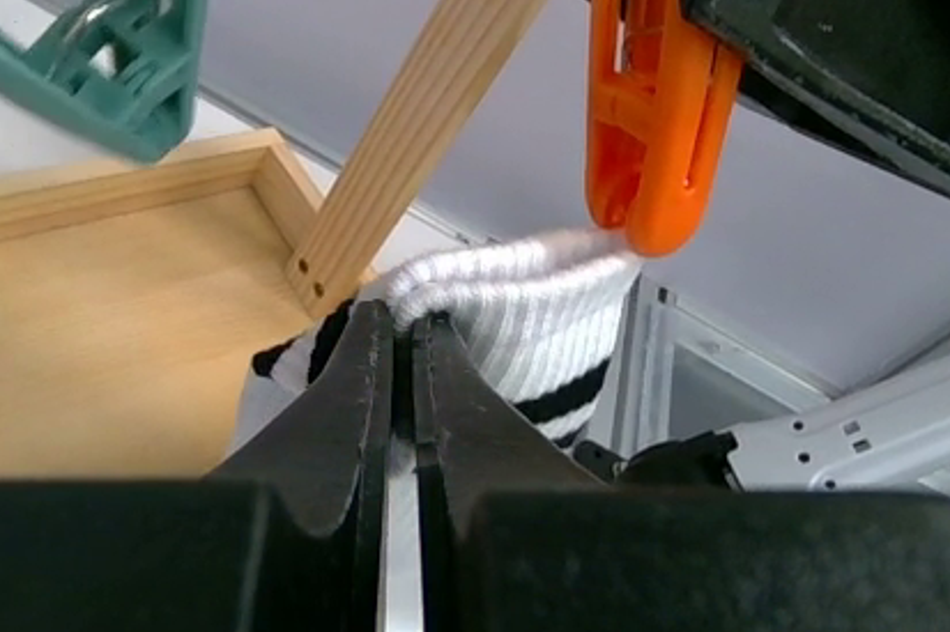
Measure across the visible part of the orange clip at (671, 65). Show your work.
Physical span ≈ 2.3 cm
Edges: (589, 56), (740, 74)
Span in pixels = √((740 − 589)² + (74 − 56)²) = 152 px
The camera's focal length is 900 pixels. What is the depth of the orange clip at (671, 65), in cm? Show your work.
Distance = focal length × physical span / span in pixels = 900 × 2.3 / 152 = 13.6 cm
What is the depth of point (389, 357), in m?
0.117
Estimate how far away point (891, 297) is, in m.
0.771
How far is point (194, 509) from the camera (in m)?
0.034
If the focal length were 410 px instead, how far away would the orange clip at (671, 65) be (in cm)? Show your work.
Distance = focal length × physical span / span in pixels = 410 × 2.3 / 152 = 6.2 cm
